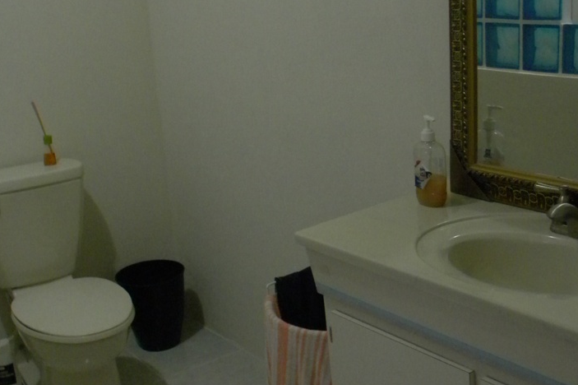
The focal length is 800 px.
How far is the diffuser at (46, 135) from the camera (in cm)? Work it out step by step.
Endpoints: (34, 102), (48, 166)
True size: about 24.9 cm
Size in the image = sqrt((48 - 34)^2 + (166 - 102)^2) = 66 px
Depth = focal length * true size / size in the image = 800 * 24.9 / 66 = 301.8 cm
